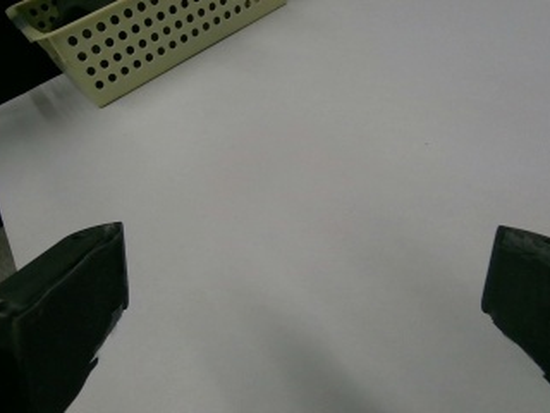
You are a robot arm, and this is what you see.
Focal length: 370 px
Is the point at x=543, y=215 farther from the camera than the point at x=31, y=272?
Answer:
Yes
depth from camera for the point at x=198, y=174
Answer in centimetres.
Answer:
Approximately 27.4 centimetres
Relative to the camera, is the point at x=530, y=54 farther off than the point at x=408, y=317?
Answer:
Yes
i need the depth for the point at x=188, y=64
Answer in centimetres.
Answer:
Approximately 40.5 centimetres
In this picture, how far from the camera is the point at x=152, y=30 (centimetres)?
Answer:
Approximately 37.3 centimetres
